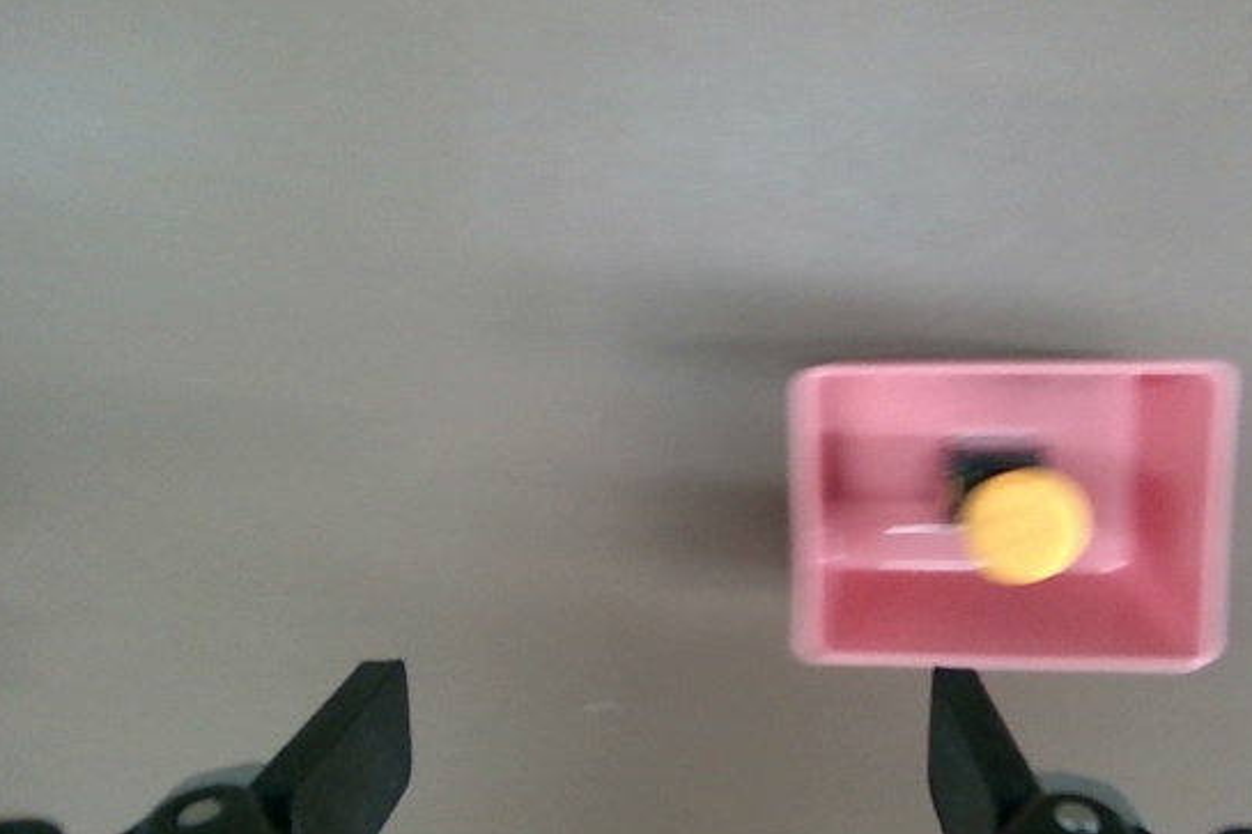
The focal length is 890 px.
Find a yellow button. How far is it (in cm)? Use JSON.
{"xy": [1030, 518], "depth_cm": 30.3}
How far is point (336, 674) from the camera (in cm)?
42.8
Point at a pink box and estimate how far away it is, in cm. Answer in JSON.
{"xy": [892, 591], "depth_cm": 36.9}
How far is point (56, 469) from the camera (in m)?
0.428
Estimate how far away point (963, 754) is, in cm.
12.4
